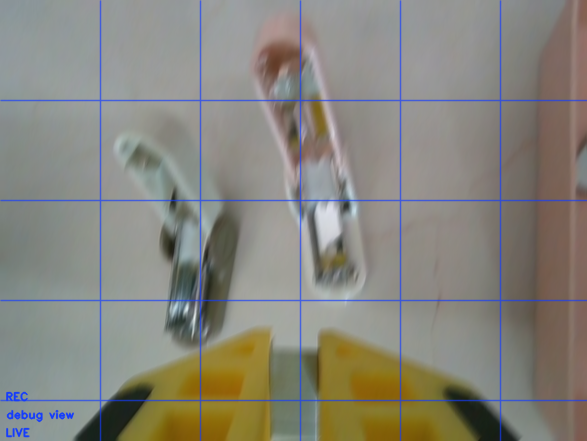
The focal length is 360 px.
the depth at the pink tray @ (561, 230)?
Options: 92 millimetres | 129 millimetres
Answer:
129 millimetres
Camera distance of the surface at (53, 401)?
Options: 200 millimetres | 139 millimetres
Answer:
200 millimetres
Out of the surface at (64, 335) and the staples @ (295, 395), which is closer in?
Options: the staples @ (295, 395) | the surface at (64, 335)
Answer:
the staples @ (295, 395)
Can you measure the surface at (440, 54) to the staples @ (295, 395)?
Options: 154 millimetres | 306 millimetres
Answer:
154 millimetres
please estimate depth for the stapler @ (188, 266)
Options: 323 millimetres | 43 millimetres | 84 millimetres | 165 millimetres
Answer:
165 millimetres
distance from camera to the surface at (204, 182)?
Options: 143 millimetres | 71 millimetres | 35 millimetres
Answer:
143 millimetres
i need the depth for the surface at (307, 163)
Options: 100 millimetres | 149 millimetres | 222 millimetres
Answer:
149 millimetres
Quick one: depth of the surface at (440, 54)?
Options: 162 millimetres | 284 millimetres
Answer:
162 millimetres
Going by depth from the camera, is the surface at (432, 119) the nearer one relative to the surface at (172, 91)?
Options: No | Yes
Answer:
Yes
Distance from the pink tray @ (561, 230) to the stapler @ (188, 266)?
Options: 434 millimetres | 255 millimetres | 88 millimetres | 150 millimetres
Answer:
150 millimetres
